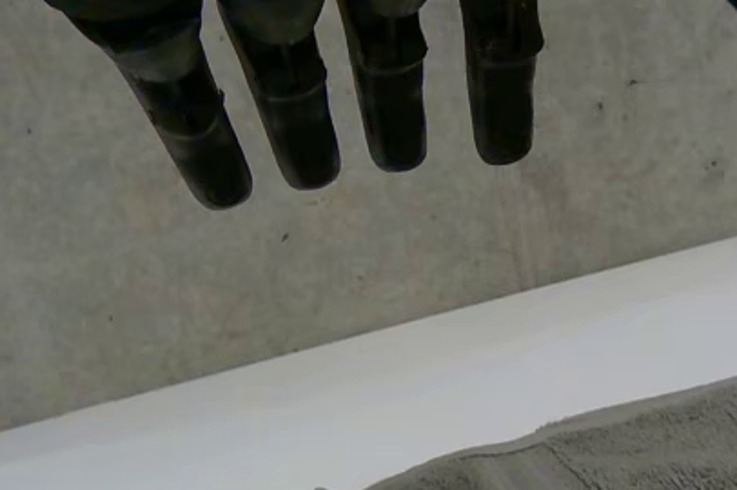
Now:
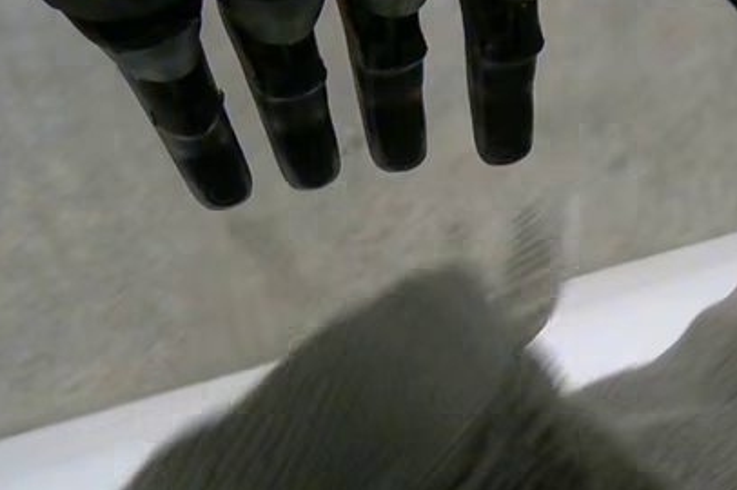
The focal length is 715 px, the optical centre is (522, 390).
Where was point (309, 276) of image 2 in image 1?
[582, 208]
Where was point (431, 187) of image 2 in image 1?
[694, 125]
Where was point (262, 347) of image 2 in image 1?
[539, 271]
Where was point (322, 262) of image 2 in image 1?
[594, 195]
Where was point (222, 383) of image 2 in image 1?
[508, 302]
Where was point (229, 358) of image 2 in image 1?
[512, 280]
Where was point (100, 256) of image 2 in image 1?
[419, 188]
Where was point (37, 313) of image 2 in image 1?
[371, 235]
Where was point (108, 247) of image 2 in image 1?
[425, 180]
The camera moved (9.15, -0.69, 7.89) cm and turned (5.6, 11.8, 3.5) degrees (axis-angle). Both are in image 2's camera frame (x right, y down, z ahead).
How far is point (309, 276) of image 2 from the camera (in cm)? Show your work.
Same point in image 1: (582, 208)
Lens distortion: small
Without the rotation = (582, 208) rotated by (-5.6, -11.8, -3.5) degrees = (425, 281)
Shift in x = 425 - 309 = 116 px
Pixels from centre = 425 - 522 = -97 px
Depth = (focal length * move right - pixels from centre * move ahead) / shift = (715 * 9.15 - (-97) * 7.89) / 116 = (6542.25 - (-765.33)) / 116 = 7307.58 / 116 = 63.0 cm
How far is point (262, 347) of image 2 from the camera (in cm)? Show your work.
Same point in image 1: (539, 271)
Lens distortion: small
Without the rotation = (539, 271) rotated by (-5.6, -11.8, -3.5) degrees = (386, 344)
Shift in x = 386 - 262 = 124 px
Pixels from centre = 386 - 522 = -136 px
Depth = (focal length * move right - pixels from centre * move ahead) / shift = (715 * 9.15 - (-136) * 7.89) / 124 = (6542.25 - (-1073.04)) / 124 = 7615.29 / 124 = 61.4 cm
